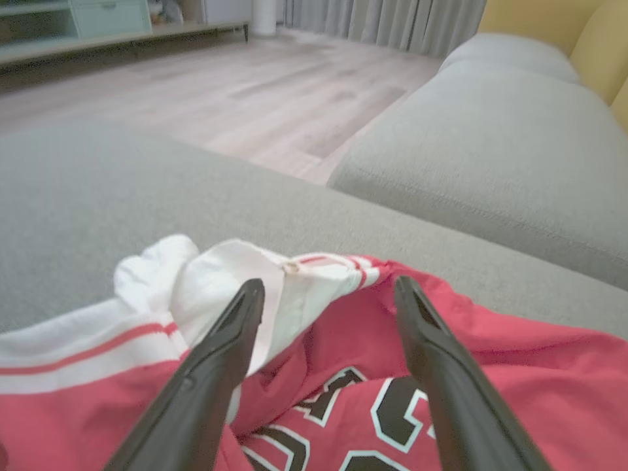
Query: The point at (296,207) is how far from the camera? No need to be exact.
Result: From the lens, the point at (296,207) is about 33cm away.
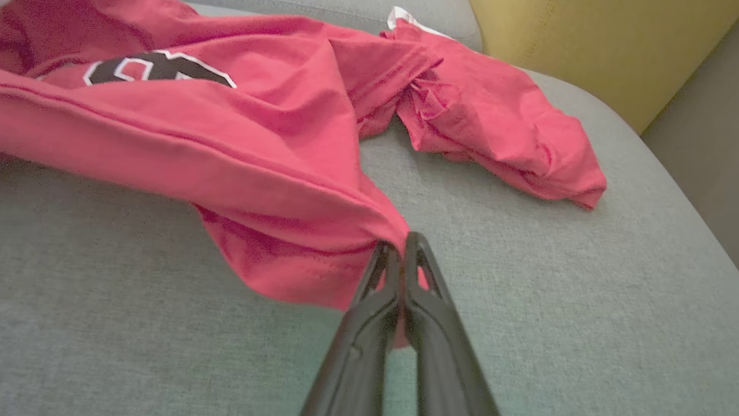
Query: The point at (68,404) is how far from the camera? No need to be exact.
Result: From the lens, the point at (68,404) is about 14cm away.
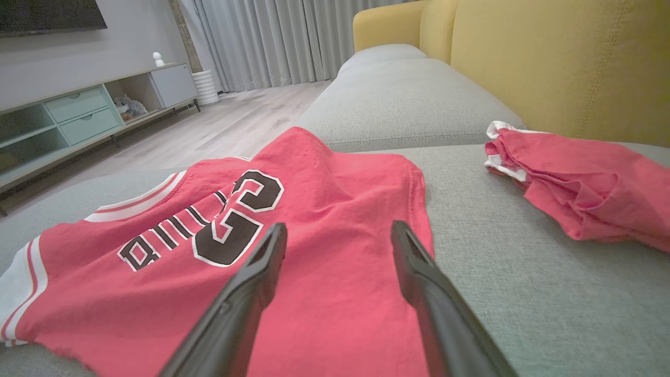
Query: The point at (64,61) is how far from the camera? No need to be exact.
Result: From the lens, the point at (64,61) is about 181cm away.
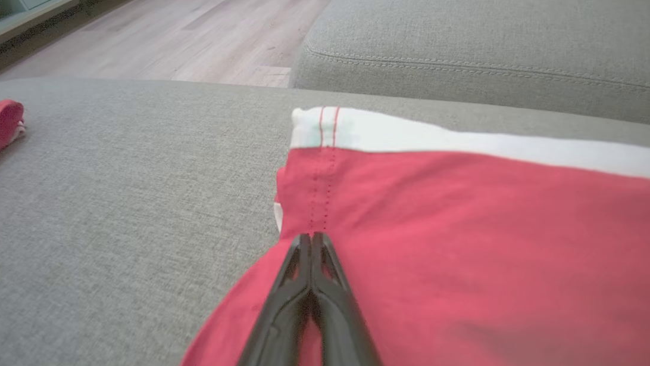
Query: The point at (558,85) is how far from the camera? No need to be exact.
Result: From the lens, the point at (558,85) is about 31cm away.
